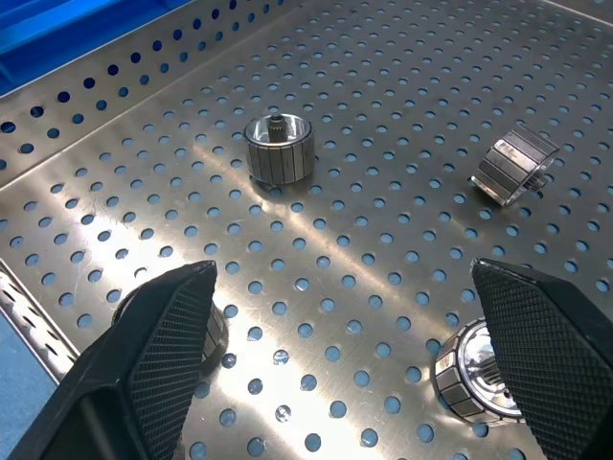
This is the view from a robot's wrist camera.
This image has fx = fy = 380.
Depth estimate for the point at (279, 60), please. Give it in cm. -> about 27.2 cm
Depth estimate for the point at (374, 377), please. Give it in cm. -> about 16.3 cm
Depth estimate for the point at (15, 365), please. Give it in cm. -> about 16.1 cm
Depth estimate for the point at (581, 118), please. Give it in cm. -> about 24.9 cm
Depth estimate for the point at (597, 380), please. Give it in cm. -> about 6.2 cm
